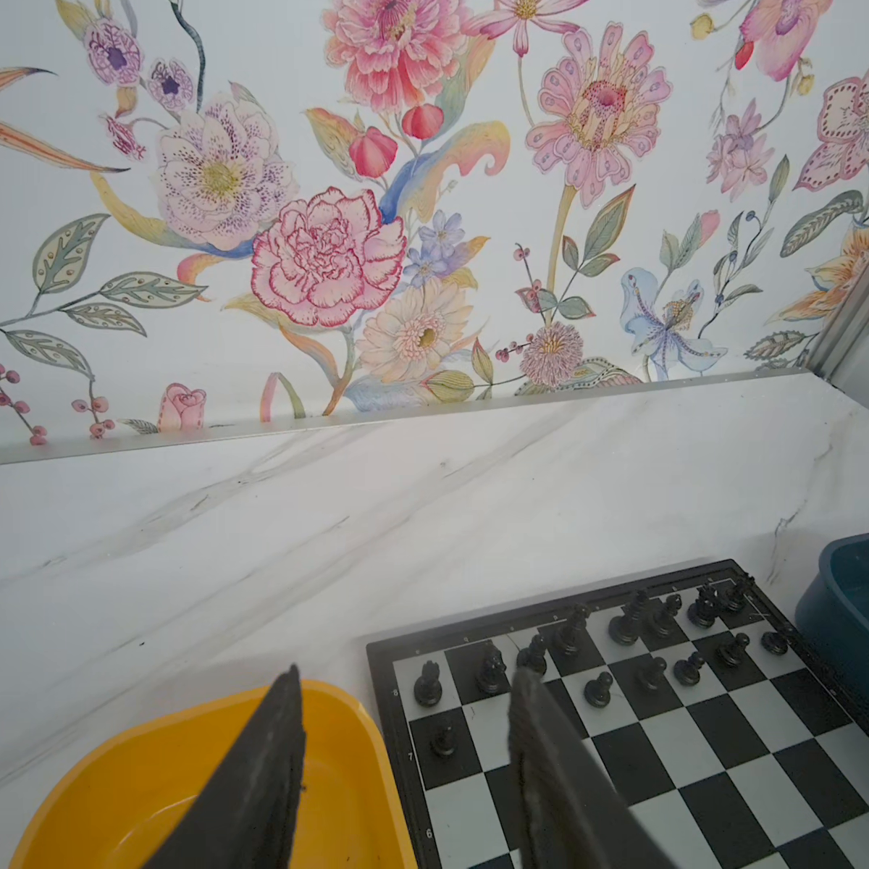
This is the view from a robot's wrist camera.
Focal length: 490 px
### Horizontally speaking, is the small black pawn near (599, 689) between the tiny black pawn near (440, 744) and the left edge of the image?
No.

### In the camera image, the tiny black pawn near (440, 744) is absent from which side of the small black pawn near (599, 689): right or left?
Right.

